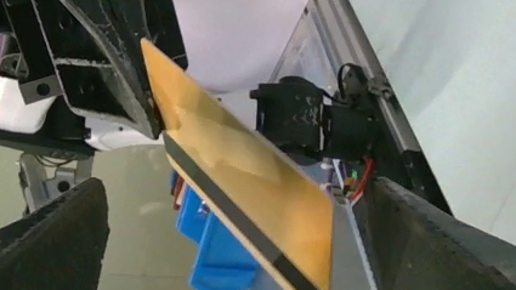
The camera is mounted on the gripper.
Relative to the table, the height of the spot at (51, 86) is 14 inches.
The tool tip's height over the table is 12 inches.
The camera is 14 inches above the table.
